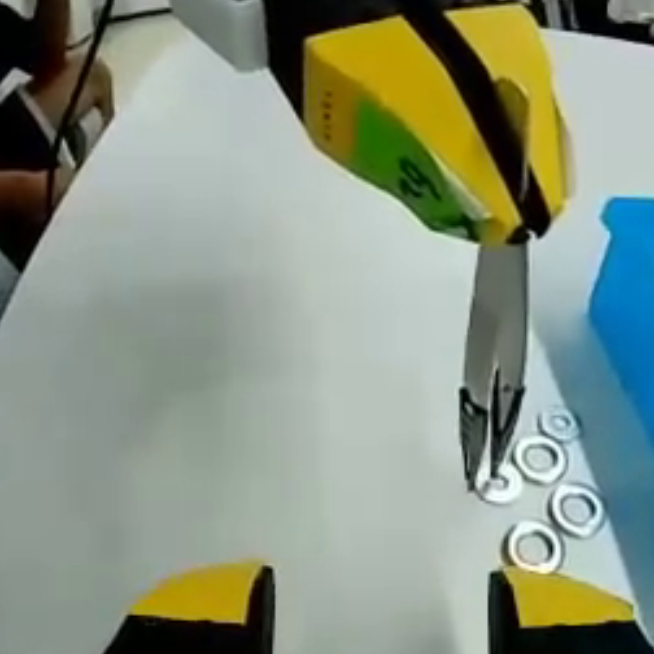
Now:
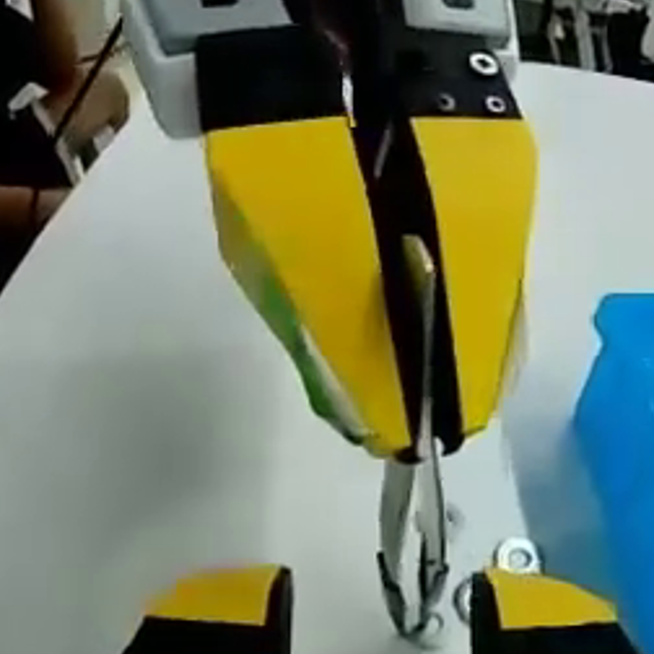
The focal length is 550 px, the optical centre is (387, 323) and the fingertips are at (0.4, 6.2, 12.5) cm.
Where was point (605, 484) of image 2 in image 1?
[624, 363]
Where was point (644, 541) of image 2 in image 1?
out of view
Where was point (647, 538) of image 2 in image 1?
out of view
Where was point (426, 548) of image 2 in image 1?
[501, 375]
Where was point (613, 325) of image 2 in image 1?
[620, 222]
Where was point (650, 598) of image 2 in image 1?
out of view
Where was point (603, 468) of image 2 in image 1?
[620, 350]
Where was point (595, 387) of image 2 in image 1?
[609, 276]
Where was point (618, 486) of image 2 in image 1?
[636, 365]
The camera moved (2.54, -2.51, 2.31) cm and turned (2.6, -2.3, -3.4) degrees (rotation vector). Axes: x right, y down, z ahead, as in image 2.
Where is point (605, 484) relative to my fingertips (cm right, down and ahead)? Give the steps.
Same point in image 1: (624, 363)
Lens distortion: too large to triangulate
Estimated depth ≈ 17.0 cm
Right of the camera ≈ 7.4 cm
Down from the camera ≈ 5.4 cm
From the fingertips = (right, down, depth) − fingertips = (7.4, 5.4, 17.0) − (0.4, 6.2, 12.5) = (7.0, -0.8, 4.5) cm
Between the fingers? no
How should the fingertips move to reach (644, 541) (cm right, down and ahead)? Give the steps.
Same point in image 1: out of view, so can't triangulate
Estimated depth ≈ 14.1 cm
Right of the camera ≈ 7.6 cm
Down from the camera ≈ 6.4 cm
From the fingertips = (right, down, depth) − fingertips = (7.6, 6.4, 14.1) − (0.4, 6.2, 12.5) = (7.2, 0.2, 1.6) cm
Between the fingers? no
